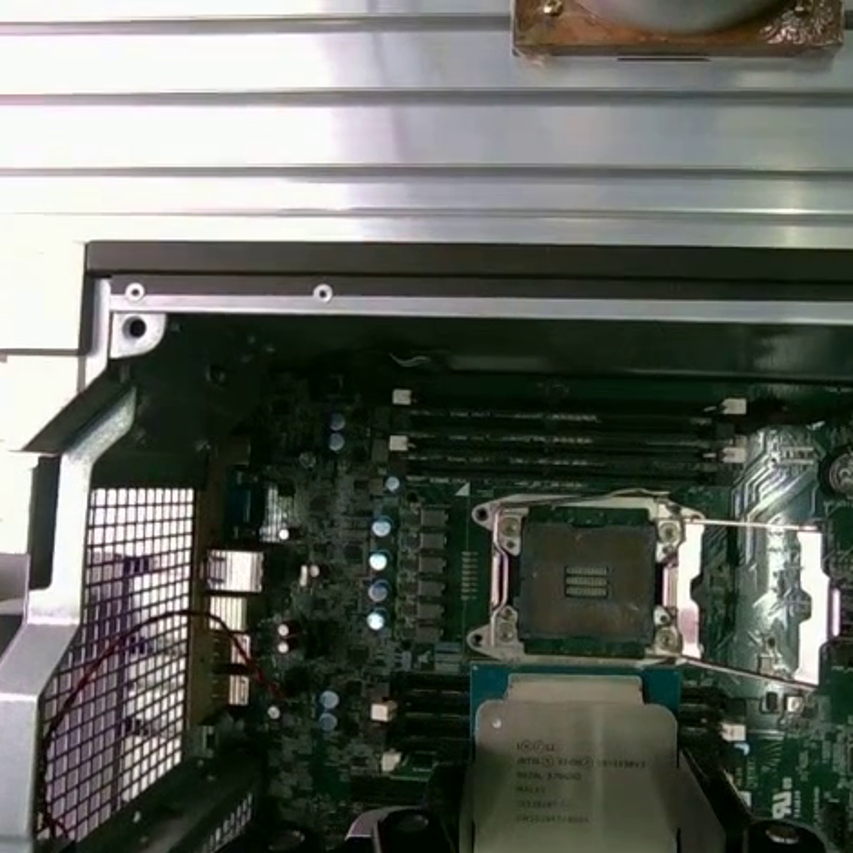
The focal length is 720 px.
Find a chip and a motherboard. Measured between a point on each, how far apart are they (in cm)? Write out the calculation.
Chip: at (585, 576), depth ≈ 31.5 cm
Motherboard: at (469, 536), depth ≈ 32.0 cm
Gap in the image plane ≈ 5.4 cm
Depth gap = 32.0 - 31.5 = 0.5 cm
Distance = √(gap in the image plane² + depth gap²) = √(5.4² + 0.5²) = 5.4 cm
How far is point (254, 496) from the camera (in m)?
0.33
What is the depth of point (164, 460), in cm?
25.1
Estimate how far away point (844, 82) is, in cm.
33.9
